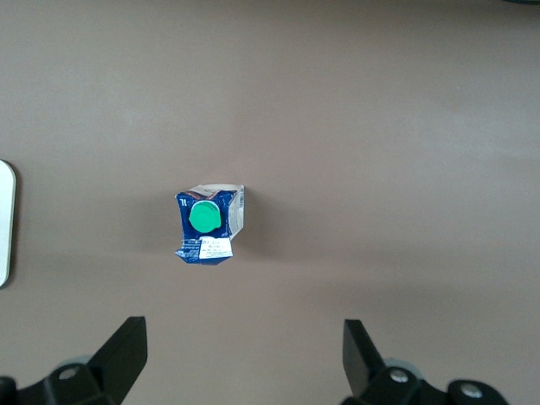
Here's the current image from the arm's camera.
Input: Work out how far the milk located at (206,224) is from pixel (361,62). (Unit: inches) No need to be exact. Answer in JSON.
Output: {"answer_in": 15}
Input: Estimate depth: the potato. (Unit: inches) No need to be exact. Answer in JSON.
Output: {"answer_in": null}
